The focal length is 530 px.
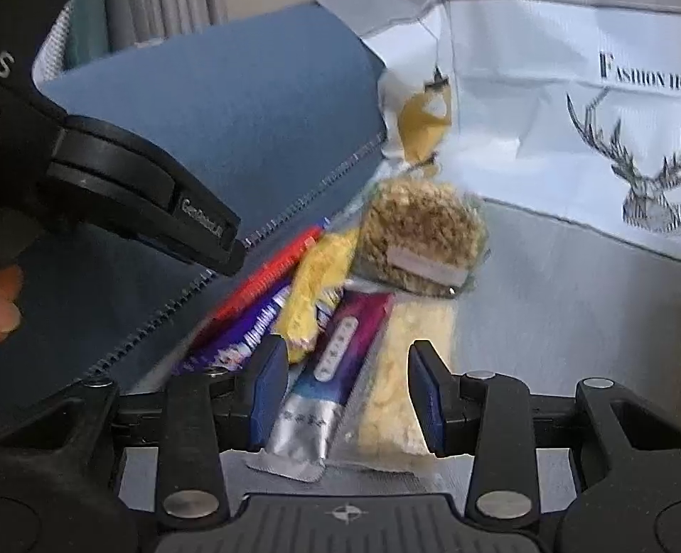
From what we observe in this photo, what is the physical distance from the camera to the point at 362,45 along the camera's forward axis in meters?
0.48

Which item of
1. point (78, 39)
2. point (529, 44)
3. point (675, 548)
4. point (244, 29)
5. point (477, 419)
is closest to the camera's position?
point (675, 548)

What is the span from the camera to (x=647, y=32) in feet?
1.44

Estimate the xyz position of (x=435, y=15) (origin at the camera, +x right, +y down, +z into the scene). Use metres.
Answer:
(0.096, -0.262, 0.485)

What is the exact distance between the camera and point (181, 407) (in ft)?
0.28

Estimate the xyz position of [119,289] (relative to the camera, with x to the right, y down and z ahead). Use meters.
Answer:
(-0.123, 0.009, 0.278)

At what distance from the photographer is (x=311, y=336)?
12.38 inches

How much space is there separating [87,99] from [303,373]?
211 mm

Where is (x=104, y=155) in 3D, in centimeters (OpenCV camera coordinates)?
(-6.5, -3.2, 13.3)

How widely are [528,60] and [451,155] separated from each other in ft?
0.44

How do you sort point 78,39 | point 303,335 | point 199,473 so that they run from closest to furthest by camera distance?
point 199,473, point 303,335, point 78,39

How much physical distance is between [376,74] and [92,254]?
338mm

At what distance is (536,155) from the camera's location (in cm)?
52.0

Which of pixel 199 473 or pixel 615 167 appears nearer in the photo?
pixel 199 473

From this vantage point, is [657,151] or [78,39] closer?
[657,151]

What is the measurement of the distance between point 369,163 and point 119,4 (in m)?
0.50

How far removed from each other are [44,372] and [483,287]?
0.914 feet

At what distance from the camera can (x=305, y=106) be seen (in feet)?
1.33

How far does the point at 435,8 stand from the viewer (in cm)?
48.5

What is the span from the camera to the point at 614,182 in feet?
1.52

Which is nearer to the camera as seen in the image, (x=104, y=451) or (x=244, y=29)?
(x=104, y=451)

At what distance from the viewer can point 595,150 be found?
0.49m

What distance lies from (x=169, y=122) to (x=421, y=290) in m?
0.20
